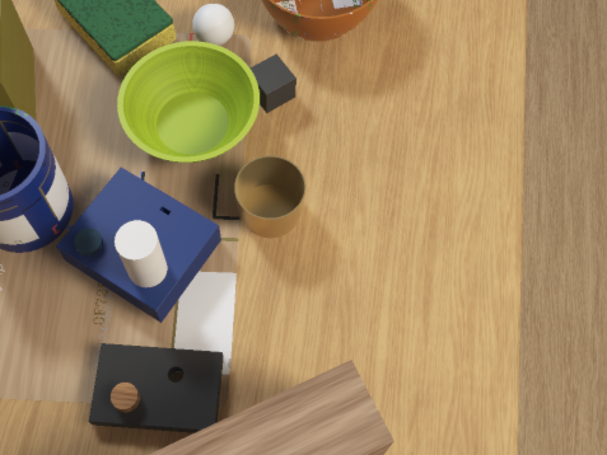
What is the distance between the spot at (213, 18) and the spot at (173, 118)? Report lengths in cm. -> 10.1 centimeters
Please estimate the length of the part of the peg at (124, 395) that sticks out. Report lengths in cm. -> 1.1 centimeters
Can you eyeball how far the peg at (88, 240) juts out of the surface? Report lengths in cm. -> 0.6 centimeters
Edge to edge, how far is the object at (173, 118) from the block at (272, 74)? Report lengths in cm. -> 0.6 centimeters
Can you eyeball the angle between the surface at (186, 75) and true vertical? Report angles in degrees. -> 34°
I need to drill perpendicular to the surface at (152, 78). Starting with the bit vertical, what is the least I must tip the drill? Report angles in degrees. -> 59°
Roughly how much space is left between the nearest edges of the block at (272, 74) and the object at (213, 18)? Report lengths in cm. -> 4.8 centimeters
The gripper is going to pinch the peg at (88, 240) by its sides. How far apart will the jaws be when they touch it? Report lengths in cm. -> 2.2 centimeters
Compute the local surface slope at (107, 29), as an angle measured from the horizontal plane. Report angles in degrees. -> 0°
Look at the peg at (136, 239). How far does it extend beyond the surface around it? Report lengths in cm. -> 6.1 centimeters
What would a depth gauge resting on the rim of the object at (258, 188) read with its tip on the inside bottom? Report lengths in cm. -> 4.4 centimeters
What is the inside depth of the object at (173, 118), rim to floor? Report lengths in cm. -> 3.9 centimeters
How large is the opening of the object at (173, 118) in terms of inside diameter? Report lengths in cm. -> 11.4 centimeters
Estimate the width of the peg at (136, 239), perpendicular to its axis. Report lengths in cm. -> 3.1 centimeters
